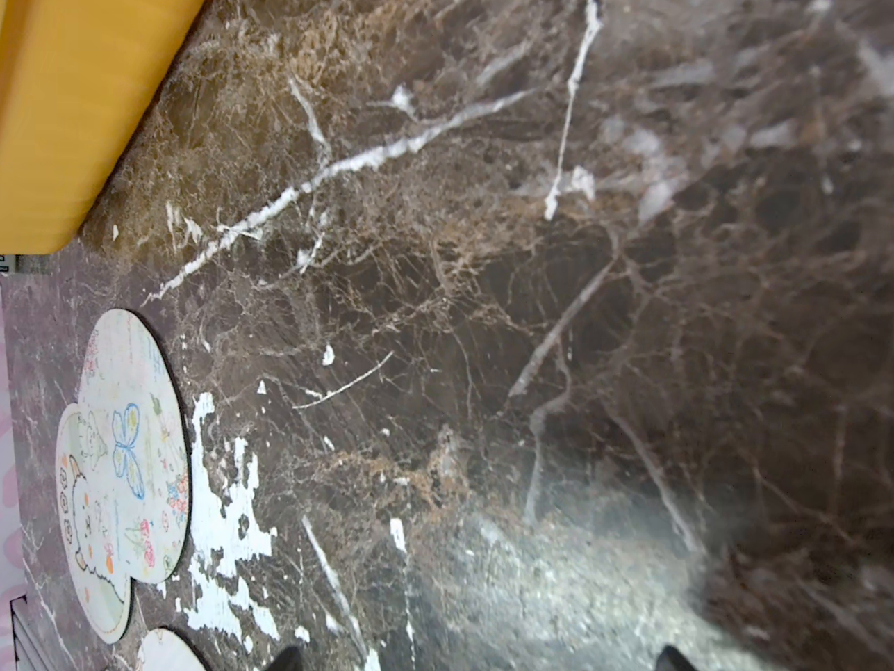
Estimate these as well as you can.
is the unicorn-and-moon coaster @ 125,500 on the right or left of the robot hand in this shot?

left

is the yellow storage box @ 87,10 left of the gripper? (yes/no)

yes

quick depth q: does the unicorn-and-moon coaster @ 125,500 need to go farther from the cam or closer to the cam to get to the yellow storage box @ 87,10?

closer

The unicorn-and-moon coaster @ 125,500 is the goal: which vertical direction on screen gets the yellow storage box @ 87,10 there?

down

